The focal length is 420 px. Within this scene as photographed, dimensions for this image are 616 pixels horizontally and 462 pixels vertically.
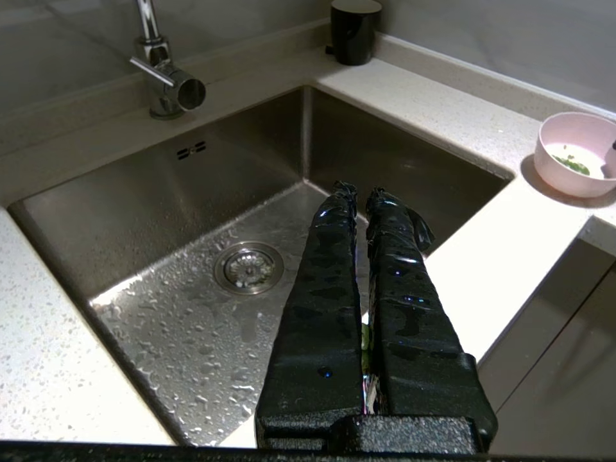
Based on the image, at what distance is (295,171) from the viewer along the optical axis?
82.8cm

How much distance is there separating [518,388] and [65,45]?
901mm

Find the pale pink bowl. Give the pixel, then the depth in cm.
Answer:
(585,154), 54.7 cm

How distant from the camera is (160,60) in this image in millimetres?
570

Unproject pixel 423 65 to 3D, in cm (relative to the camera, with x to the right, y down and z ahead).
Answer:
(20.7, -29.5, 74.5)

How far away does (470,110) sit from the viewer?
666 mm

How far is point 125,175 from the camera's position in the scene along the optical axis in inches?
22.71

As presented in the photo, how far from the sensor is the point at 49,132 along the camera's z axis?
0.575 metres

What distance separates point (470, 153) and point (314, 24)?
432 mm

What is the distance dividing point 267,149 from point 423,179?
277 mm

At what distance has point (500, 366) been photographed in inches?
29.55

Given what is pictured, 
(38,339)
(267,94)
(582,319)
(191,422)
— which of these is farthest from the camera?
(267,94)

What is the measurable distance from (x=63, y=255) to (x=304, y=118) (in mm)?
453

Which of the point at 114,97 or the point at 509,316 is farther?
the point at 114,97

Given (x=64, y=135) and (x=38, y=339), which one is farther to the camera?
(x=64, y=135)

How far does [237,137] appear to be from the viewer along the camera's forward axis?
2.260 feet

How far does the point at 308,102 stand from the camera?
75.4 cm

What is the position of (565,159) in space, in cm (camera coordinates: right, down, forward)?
(34.3, -9.5, 54.8)
